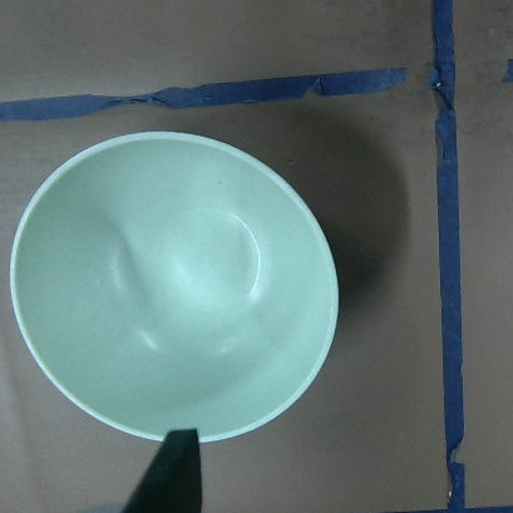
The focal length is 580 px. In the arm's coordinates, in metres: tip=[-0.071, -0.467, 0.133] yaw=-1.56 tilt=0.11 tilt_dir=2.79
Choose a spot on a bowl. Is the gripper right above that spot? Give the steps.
Bowl: pixel (173, 275)
Spot straight below the gripper: (366, 296)
Offset right in the image ≈ -0.096 m
Offset up in the image ≈ 0.013 m
Image right, in the arm's axes = (cos(yaw), sin(yaw)) = (cos(-1.56), sin(-1.56)) = (0.011, -1.000)
Image up, in the arm's axes = (-sin(yaw), cos(yaw)) = (1.000, 0.011)
Move = offset right × image right + offset up × image up = -0.096 × (0.011, -1.000) + 0.013 × (1.000, 0.011) = (0.012, 0.096) m
Target = tip + move = (-0.071, -0.467) + (0.012, 0.096) = (-0.059, -0.371) m
Length of the move = √(0.012² + 0.096²) = 0.097 m
Lined up (within 0.02 m)? 0.097 ≥ 0.02, so no
